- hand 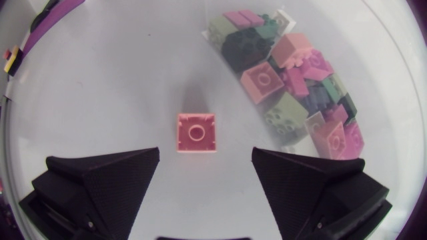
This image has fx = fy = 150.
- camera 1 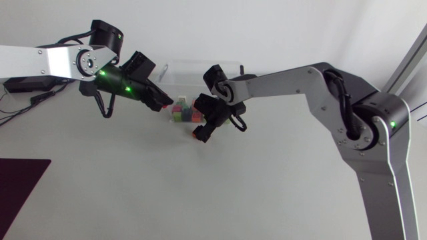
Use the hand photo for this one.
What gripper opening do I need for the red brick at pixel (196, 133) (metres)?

0.031 meters

